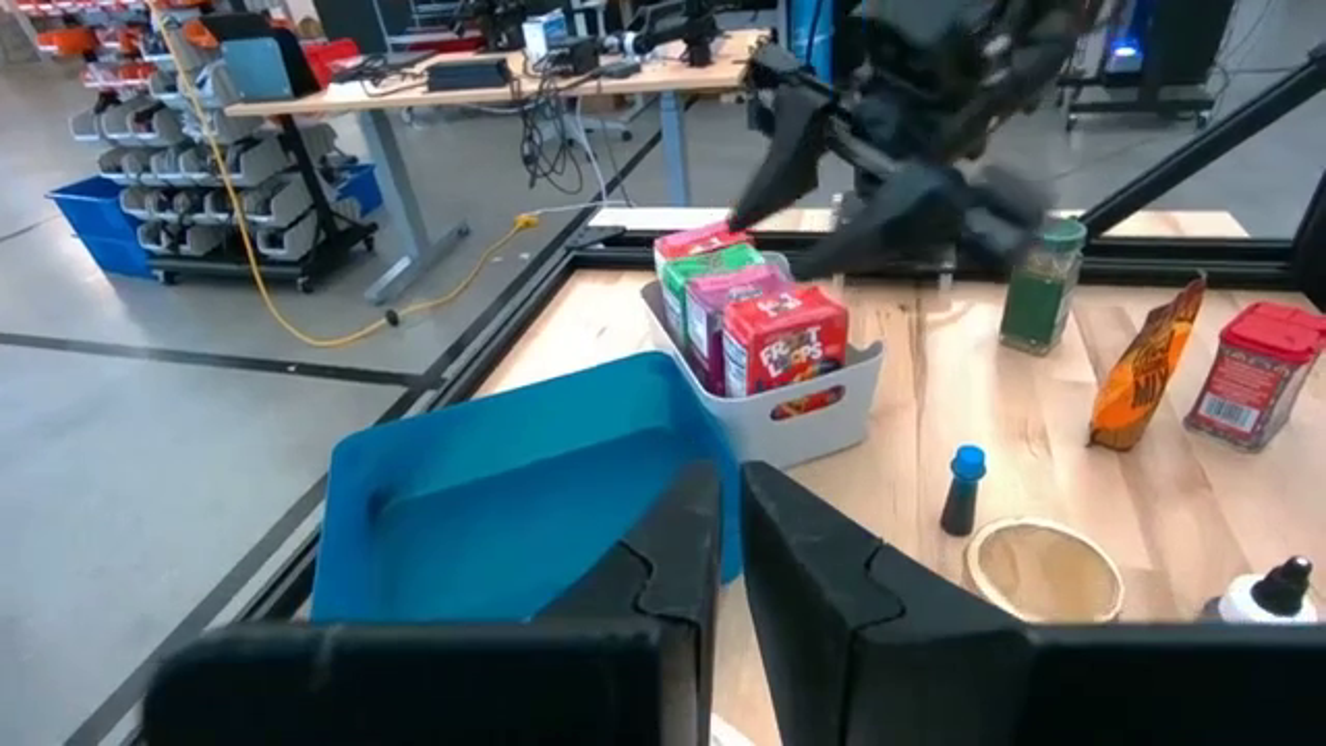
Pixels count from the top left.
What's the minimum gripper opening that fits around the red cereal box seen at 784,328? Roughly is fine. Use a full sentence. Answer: The width across the red cereal box seen at 784,328 works out to 0.08 metres.
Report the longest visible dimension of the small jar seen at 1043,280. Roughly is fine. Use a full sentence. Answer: A ruler laid along the small jar seen at 1043,280 would read about 0.11 metres.
